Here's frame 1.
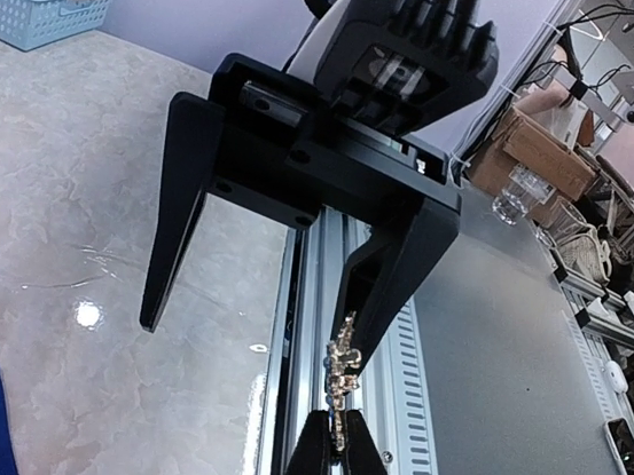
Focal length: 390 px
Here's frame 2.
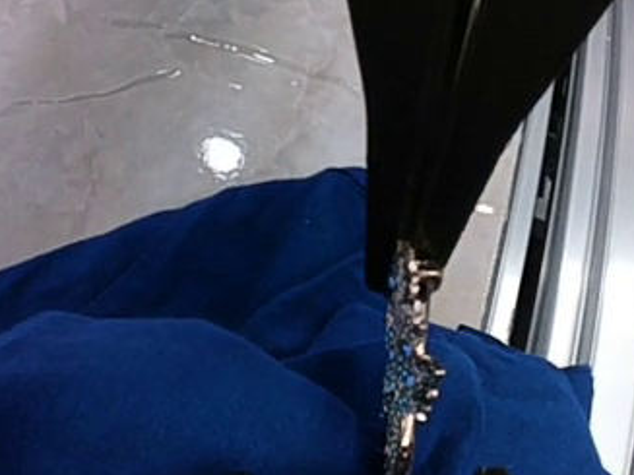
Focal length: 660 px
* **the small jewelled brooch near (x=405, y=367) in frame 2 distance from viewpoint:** 3.9 inches.
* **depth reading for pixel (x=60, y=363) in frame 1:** 8.6 inches.
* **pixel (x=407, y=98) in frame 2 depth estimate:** 3.5 inches.
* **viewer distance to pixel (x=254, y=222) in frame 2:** 8.8 inches.
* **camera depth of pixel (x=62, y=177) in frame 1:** 12.8 inches.
